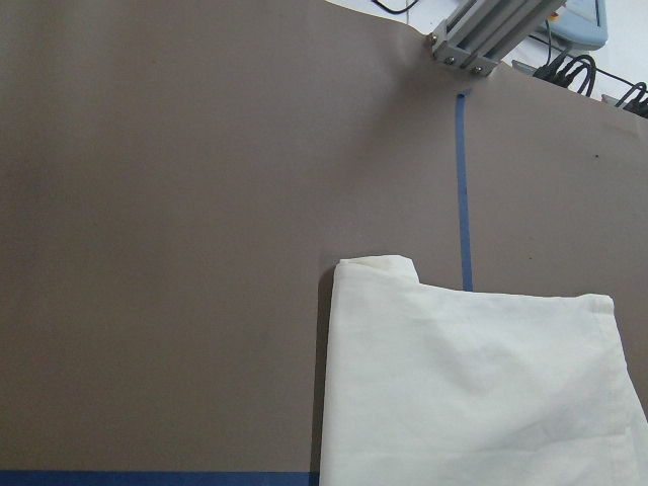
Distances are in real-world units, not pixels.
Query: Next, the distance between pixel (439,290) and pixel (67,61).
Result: Around 33 centimetres
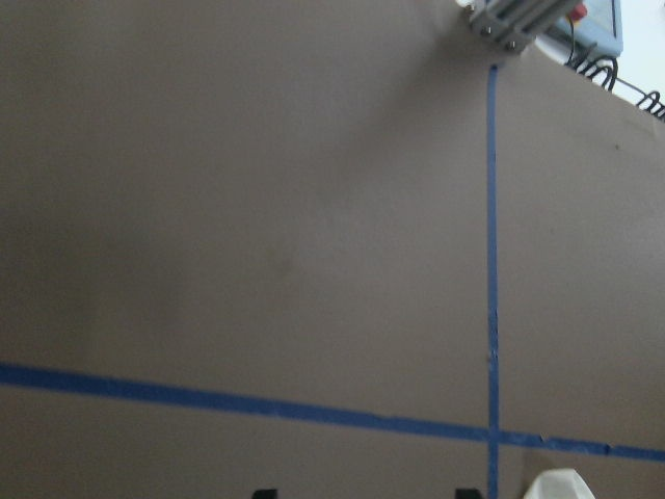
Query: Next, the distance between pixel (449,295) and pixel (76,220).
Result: Around 25 centimetres
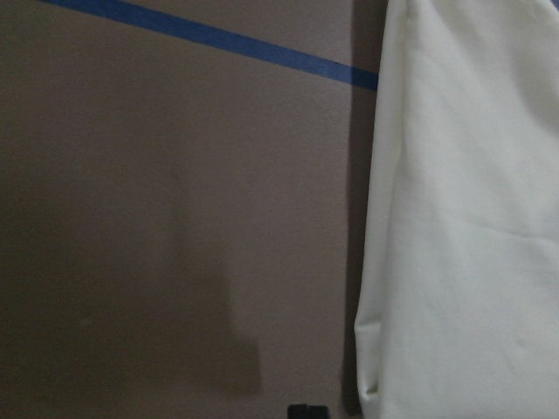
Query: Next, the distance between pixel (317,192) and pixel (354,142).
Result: Around 3 centimetres
